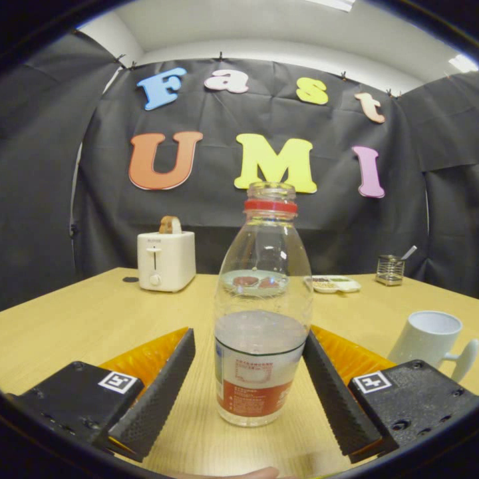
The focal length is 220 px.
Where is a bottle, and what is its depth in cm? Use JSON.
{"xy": [263, 291], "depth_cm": 11.1}
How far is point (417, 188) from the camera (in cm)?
89.0
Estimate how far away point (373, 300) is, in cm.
46.8
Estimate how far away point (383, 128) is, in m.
0.877
